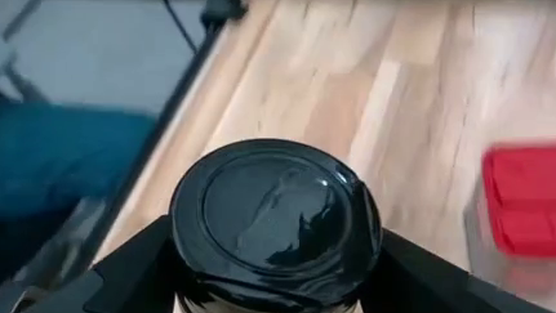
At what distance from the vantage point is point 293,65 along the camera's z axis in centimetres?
43.0

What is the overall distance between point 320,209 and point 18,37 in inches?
97.39

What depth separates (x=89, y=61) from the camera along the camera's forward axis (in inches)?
70.19

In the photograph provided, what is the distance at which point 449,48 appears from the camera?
1.299ft

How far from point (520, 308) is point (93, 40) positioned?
207.9 cm

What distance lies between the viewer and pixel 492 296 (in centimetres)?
7.0

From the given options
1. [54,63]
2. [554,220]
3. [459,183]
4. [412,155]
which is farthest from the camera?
[54,63]

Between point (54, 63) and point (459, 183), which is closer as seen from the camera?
point (459, 183)

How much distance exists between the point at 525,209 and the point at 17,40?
2.418 m

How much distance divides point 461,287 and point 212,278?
43mm

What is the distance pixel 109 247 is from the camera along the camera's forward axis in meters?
0.363

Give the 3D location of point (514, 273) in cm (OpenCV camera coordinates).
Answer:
(12.8, 6.5, 24.2)

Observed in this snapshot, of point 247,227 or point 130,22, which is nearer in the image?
point 247,227

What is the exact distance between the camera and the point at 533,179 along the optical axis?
9.17 inches

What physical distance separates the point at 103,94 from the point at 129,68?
0.505 feet

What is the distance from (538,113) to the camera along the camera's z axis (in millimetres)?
343

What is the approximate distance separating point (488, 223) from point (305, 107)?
0.202 meters

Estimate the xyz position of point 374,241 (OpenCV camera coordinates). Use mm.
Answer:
(18, 16, 82)

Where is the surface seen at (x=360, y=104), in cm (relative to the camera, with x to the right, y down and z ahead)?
(7.2, -4.6, 38.6)

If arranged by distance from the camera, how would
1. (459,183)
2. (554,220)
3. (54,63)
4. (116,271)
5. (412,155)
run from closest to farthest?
(116,271) < (554,220) < (459,183) < (412,155) < (54,63)

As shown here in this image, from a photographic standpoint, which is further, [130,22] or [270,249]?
[130,22]

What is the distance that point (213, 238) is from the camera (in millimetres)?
79

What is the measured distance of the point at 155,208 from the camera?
1.230 feet
